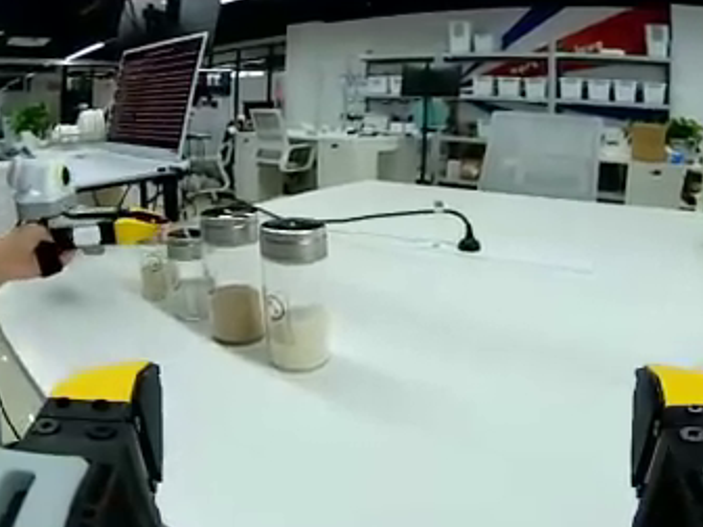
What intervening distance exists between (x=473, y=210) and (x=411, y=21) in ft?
16.626

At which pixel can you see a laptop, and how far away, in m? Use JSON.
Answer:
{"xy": [153, 101], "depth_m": 0.793}

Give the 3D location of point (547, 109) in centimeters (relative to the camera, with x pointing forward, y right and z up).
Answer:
(462.2, 231.6, 176.8)

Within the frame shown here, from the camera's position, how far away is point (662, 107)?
150.03 inches

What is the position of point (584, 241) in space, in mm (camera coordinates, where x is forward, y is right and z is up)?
(735, 427, 26)

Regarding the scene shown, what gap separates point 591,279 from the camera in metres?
0.554

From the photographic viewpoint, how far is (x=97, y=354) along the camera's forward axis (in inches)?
14.27

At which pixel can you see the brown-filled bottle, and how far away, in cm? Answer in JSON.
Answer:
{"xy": [233, 281], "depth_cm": 39.3}

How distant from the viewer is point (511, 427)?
291 mm

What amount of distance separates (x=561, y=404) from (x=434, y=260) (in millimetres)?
375

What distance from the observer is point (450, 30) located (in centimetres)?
490.8

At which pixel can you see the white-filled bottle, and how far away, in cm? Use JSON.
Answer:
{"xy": [293, 298], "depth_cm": 35.3}

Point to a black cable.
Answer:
(469, 241)

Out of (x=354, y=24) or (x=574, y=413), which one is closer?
(x=574, y=413)

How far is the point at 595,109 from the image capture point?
14.106 feet

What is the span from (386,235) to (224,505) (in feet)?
2.042

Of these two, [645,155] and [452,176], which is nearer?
[645,155]

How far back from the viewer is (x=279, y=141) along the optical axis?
399.7cm

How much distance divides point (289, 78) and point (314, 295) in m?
6.119

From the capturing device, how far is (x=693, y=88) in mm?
3584

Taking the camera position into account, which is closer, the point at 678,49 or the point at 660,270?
the point at 660,270
